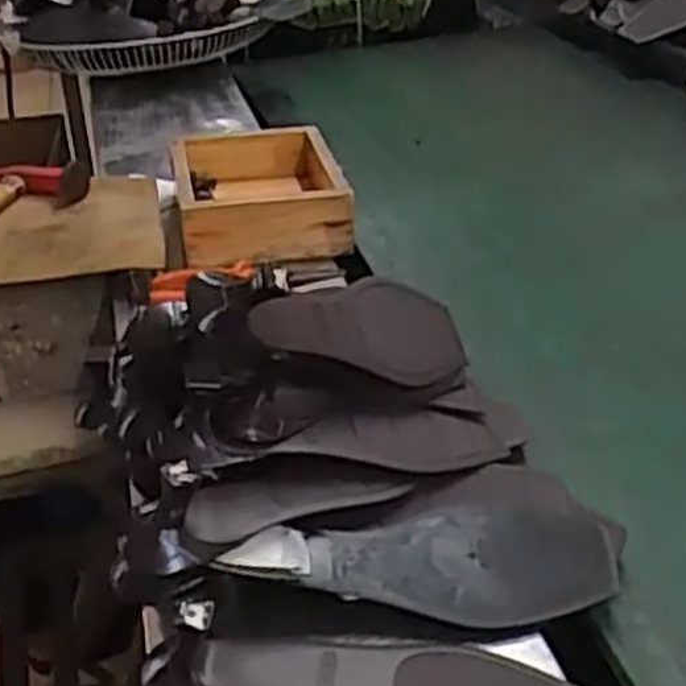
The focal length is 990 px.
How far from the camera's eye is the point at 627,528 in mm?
602

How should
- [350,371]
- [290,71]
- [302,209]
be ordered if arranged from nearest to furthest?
[350,371]
[302,209]
[290,71]

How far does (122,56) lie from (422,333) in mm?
844

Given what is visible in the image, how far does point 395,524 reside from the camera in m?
0.549

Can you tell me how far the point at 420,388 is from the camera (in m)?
0.639

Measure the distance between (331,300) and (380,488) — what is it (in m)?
0.123

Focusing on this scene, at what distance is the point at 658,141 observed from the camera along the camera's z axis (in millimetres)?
1170

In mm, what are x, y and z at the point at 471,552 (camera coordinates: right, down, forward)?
(68, 112, 542)

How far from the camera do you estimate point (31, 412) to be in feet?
3.005

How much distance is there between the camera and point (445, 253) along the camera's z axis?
95.1 centimetres

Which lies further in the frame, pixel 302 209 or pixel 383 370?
pixel 302 209

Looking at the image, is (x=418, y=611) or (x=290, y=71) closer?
(x=418, y=611)

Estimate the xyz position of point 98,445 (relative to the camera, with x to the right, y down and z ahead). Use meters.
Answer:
(-0.218, 0.091, 0.869)

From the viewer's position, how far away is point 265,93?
5.380ft

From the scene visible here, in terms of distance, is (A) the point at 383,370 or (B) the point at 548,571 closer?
(B) the point at 548,571

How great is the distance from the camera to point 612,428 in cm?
68.7

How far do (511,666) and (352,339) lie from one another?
20.5 centimetres

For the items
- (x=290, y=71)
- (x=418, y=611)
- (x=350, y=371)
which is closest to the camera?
(x=418, y=611)

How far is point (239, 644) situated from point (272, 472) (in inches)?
3.79

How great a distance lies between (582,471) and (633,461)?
0.040 meters

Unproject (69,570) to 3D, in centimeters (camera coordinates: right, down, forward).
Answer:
(-34.0, 28.2, 120.8)

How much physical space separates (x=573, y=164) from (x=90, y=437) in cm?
60.4

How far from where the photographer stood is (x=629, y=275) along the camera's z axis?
2.933 feet
